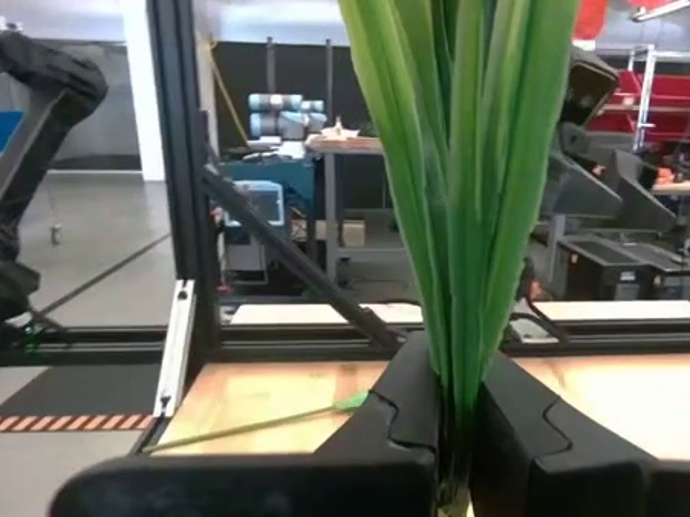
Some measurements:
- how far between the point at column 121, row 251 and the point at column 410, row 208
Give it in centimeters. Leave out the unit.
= 418.9
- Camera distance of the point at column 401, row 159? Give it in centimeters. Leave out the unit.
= 7.9
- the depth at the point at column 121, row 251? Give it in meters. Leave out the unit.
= 3.919
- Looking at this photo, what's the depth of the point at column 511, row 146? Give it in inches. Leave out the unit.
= 2.9
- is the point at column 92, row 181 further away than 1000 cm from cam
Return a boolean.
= False
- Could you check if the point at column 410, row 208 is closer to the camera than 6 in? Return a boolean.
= True
